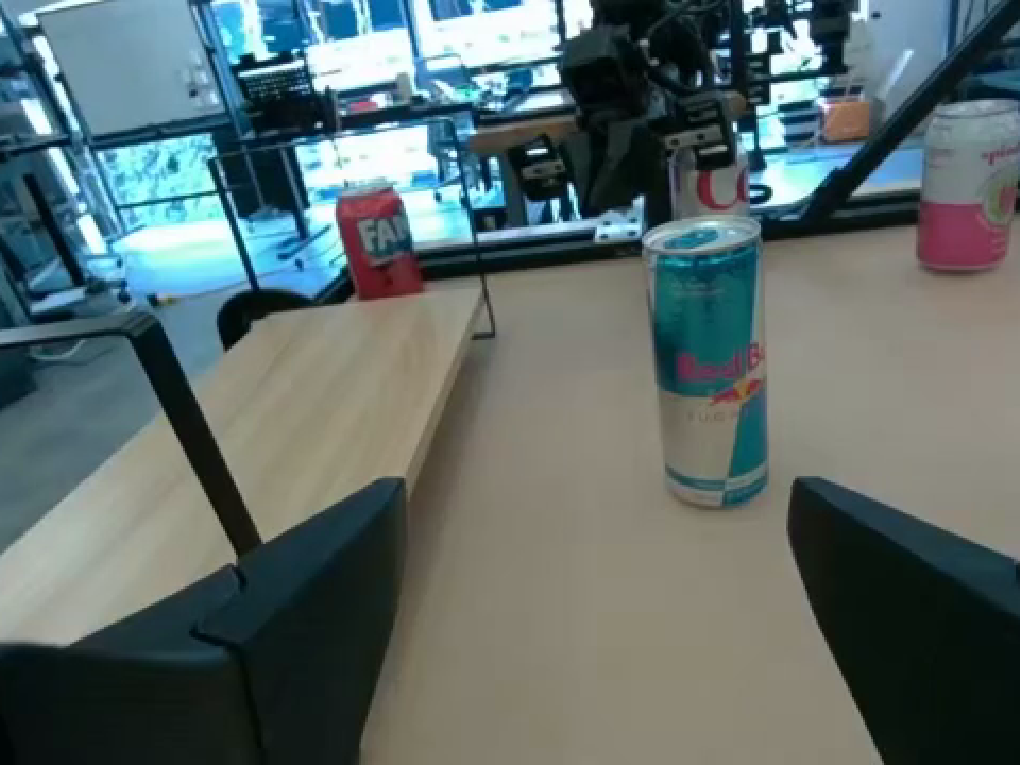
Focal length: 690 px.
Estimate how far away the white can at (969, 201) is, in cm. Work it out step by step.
Physical size ≈ 12.3 cm
Endpoints: (963, 269), (978, 101)
Apparent size = √((978 − 963)² + (269 − 101)²) = 169 px
Distance = focal length × physical size ÷ apparent size = 690 × 12.3 ÷ 169 = 50.2 cm
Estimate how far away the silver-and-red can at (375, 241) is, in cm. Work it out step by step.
Physical size ≈ 6.1 cm
Endpoints: (345, 248), (412, 233)
Apparent size = √((412 − 345)² + (248 − 233)²) = 69 px
Distance = focal length × physical size ÷ apparent size = 690 × 6.1 ÷ 69 = 61.0 cm
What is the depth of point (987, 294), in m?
0.525
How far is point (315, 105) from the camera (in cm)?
308.4
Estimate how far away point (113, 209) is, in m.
3.217
